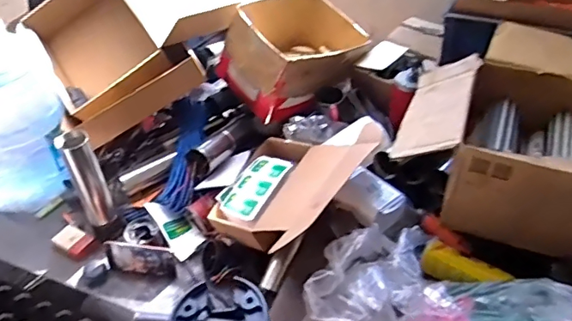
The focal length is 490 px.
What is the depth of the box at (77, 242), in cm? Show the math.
Edges: (59, 231), (90, 253)
Real span: about 8.9 cm
Apparent span = sqrt((90 - 59)^2 + (253 - 231)^2) = 38 px
Depth = focal length * real span / apparent span = 490 * 8.9 / 38 = 114.8 cm
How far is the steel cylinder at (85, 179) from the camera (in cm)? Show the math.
Edges: (68, 130), (114, 239)
Real span: about 26.4 cm
Apparent span = sqrt((114 - 68)^2 + (239 - 130)^2) = 118 px
Depth = focal length * real span / apparent span = 490 * 26.4 / 118 = 109.6 cm
